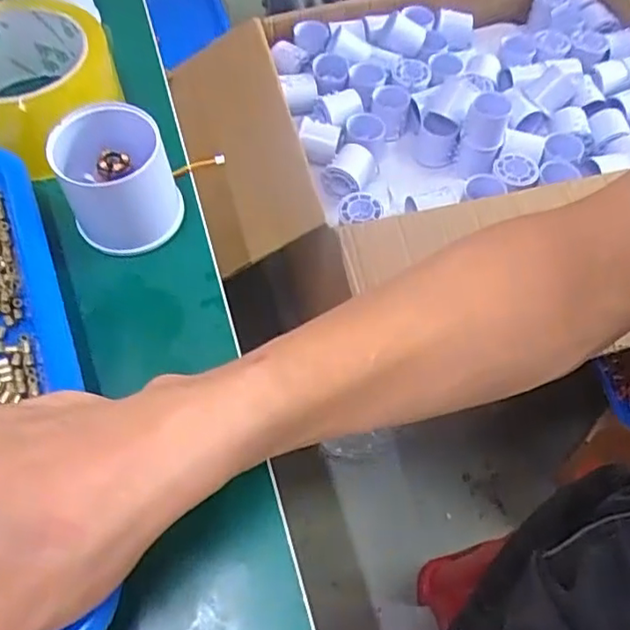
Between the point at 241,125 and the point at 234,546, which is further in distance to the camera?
the point at 241,125

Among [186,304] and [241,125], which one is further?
[241,125]

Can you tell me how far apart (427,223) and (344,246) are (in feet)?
0.323

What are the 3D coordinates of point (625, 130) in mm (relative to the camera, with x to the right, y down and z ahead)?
(390, -232, 775)

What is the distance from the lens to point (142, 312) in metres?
0.300

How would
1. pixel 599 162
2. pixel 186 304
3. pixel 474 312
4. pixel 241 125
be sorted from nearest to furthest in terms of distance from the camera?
1. pixel 474 312
2. pixel 186 304
3. pixel 599 162
4. pixel 241 125

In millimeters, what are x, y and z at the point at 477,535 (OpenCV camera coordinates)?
(255, 346, 966)

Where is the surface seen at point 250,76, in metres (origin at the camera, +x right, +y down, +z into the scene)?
(-0.088, -0.323, 0.834)

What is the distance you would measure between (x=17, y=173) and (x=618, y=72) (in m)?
0.790

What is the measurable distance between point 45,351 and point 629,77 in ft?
2.712

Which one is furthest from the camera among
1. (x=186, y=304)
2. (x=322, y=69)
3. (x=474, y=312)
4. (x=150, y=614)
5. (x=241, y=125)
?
(x=241, y=125)

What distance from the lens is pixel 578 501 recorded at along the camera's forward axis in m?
0.463

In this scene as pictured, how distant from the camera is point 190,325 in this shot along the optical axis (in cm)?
29.7

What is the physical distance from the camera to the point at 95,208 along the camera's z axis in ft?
0.985

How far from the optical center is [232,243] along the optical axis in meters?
0.751

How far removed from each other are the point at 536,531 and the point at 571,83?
1.982 ft

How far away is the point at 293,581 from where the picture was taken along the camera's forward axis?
238 mm

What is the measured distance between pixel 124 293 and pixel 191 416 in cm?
12.3

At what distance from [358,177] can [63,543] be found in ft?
2.184

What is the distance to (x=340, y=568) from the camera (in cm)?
90.9

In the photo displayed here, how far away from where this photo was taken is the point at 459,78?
801 mm

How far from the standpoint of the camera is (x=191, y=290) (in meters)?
0.304

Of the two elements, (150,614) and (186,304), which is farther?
(186,304)
